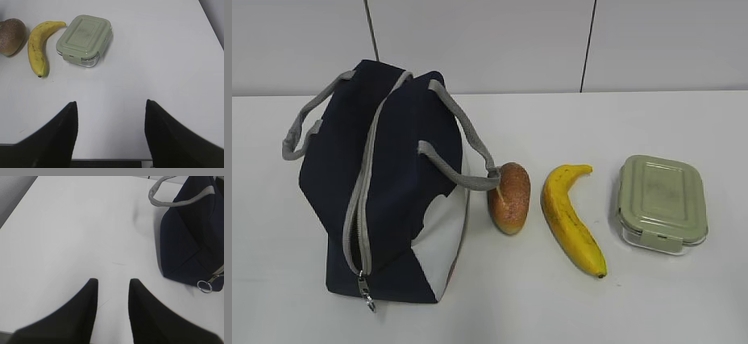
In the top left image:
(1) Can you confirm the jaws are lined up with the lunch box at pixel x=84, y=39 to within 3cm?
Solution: No
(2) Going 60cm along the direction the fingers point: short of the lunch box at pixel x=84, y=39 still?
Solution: No
